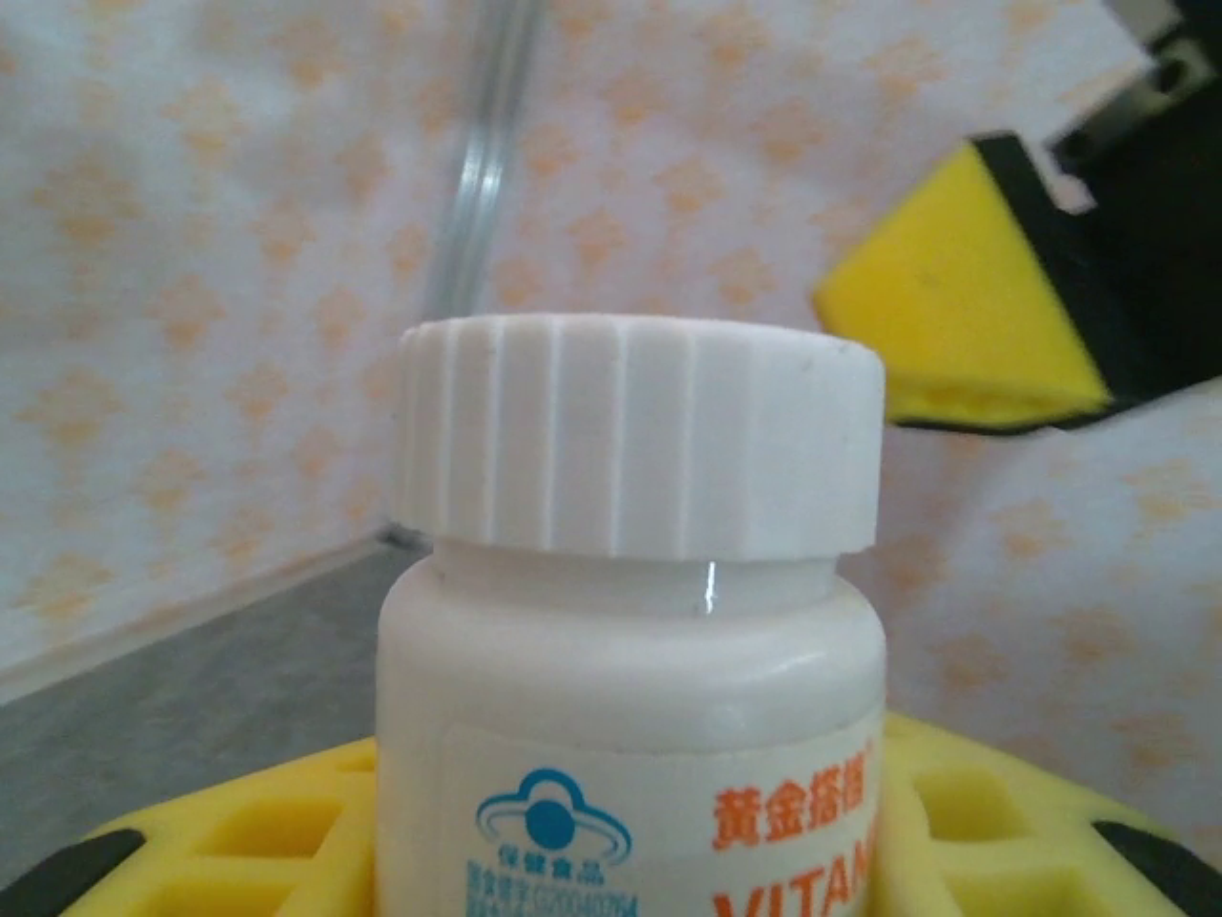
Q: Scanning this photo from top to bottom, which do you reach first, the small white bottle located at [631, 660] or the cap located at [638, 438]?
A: the cap
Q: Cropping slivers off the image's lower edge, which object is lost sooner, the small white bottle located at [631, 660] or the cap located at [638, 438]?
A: the small white bottle
